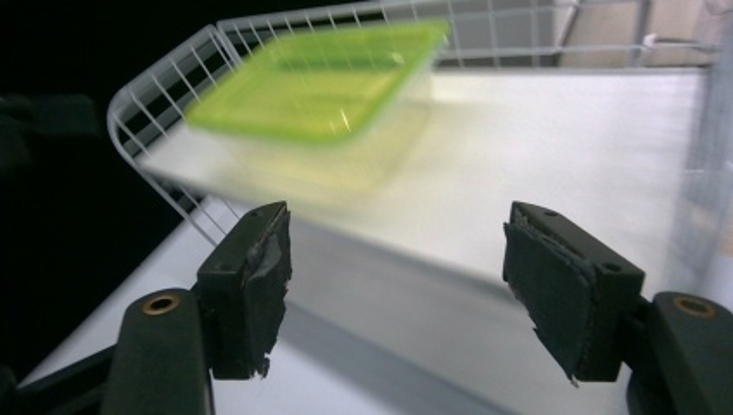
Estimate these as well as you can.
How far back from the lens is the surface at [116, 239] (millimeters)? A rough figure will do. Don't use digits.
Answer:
seven hundred eighty-five millimetres
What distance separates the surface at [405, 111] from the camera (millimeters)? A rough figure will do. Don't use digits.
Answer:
two hundred twenty-five millimetres
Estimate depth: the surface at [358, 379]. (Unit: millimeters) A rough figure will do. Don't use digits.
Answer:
three hundred fifty millimetres
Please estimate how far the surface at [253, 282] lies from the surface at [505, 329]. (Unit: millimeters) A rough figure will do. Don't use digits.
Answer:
three hundred millimetres
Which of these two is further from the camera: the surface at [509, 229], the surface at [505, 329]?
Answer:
the surface at [505, 329]
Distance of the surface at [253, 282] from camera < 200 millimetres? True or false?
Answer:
true
